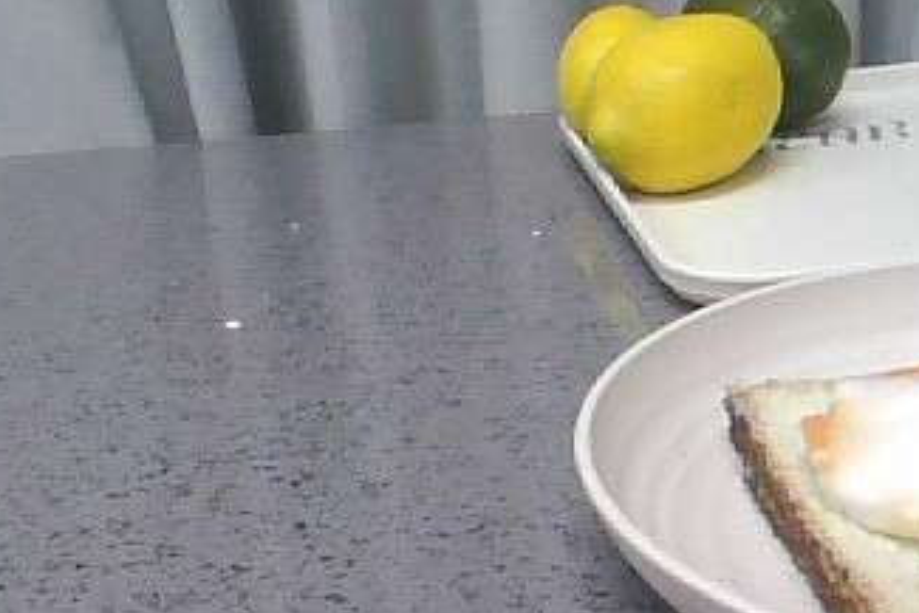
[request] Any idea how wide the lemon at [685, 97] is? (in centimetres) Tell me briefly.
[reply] Roughly 7.3 centimetres.
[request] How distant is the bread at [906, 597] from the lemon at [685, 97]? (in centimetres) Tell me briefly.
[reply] Just about 30.3 centimetres.
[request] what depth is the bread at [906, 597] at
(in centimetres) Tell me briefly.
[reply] About 23.8 centimetres from the camera.
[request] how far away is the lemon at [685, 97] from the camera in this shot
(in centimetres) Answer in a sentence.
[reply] Its depth is about 49.8 centimetres.
